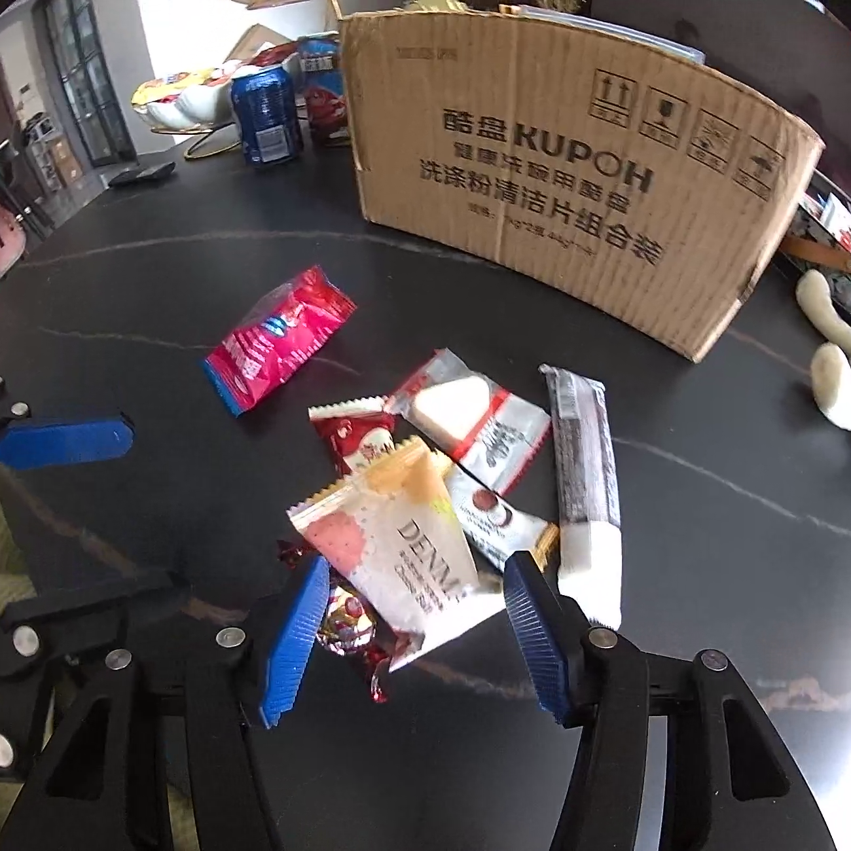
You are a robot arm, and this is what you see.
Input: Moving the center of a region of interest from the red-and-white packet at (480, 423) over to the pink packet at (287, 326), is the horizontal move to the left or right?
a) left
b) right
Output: a) left
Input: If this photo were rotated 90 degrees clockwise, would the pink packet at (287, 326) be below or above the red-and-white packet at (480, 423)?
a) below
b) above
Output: b) above
